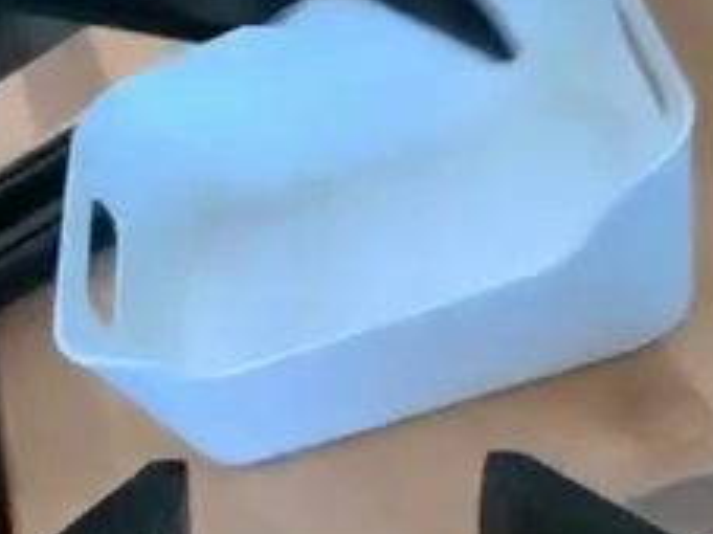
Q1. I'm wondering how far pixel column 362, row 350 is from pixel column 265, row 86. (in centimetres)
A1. 13.2

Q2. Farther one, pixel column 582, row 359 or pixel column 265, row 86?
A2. pixel column 265, row 86

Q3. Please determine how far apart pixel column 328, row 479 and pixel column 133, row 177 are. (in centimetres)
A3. 14.5

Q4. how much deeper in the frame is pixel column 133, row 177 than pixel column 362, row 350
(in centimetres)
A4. 9.2

